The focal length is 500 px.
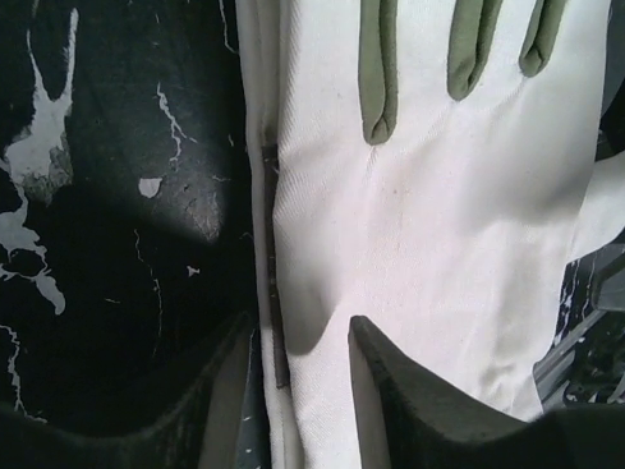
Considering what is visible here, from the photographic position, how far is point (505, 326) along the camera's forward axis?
236 mm

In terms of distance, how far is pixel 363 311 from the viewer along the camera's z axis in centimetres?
17.3

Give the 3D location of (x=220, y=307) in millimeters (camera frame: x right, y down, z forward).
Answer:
(-27, 21, 144)

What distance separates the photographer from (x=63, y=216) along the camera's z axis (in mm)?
108

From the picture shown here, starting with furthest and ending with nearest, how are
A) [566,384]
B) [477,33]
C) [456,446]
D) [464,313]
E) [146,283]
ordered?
[566,384]
[464,313]
[477,33]
[146,283]
[456,446]

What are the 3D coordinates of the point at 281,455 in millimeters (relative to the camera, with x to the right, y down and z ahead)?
(-11, 78, 173)

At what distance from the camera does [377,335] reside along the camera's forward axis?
0.405ft

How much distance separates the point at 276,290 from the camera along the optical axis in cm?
14.9

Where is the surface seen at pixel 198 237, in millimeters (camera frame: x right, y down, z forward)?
(-30, 1, 133)

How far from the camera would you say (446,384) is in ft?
0.301

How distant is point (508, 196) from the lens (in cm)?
20.7

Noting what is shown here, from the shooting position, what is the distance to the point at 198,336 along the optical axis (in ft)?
0.464

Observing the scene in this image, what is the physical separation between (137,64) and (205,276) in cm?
5.6

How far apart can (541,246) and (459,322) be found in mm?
52

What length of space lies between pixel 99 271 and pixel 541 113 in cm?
17.0

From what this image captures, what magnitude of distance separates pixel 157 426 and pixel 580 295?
1.134 feet

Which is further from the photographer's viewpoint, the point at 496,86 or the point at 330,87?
the point at 496,86

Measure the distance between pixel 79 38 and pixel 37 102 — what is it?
1.5 centimetres

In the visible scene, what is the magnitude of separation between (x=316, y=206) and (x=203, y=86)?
43mm

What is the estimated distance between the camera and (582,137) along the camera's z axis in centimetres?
21.5

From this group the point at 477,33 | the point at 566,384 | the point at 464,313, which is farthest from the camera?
the point at 566,384

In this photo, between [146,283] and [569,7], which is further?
[569,7]

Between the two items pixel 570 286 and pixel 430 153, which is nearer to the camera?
pixel 430 153
